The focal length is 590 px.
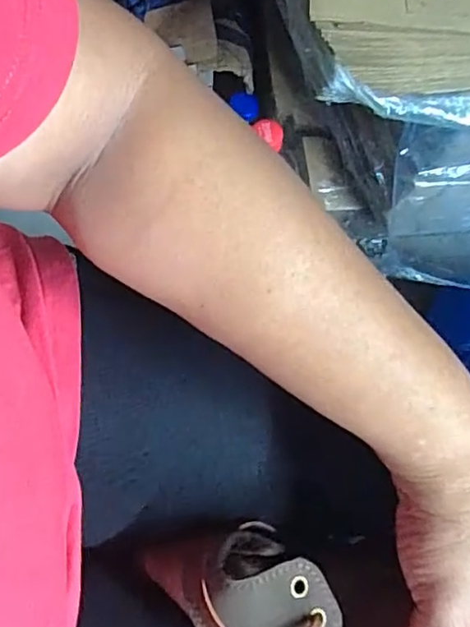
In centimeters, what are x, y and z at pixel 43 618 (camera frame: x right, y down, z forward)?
(-7.2, 11.0, 23.4)

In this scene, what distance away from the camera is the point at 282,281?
0.711ft

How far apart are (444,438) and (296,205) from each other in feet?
0.343

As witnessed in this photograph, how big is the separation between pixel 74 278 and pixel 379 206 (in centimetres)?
34.4

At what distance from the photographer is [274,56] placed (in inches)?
24.23

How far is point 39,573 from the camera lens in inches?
9.15

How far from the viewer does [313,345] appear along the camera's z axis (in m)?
0.230

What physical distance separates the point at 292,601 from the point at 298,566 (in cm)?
1.4

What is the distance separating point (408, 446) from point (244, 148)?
0.131m

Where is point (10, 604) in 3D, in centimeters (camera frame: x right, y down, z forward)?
(-7.5, 9.4, 20.8)

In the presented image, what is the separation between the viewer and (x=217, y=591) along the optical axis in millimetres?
278

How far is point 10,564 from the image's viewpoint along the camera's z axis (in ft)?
0.686

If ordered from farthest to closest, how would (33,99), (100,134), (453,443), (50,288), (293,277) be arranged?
(50,288)
(453,443)
(293,277)
(100,134)
(33,99)

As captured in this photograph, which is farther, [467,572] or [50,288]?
[50,288]

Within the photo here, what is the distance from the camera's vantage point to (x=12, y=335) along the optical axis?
0.242m

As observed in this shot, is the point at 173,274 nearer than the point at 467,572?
Yes

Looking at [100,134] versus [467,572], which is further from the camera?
[467,572]

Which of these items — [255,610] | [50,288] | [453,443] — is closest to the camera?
[453,443]

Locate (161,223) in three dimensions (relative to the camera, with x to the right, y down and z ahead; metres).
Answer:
(-0.027, -0.034, 0.211)

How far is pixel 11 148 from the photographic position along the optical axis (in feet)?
0.580

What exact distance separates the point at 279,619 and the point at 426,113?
300mm

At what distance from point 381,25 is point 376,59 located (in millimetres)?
22

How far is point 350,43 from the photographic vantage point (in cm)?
35.9
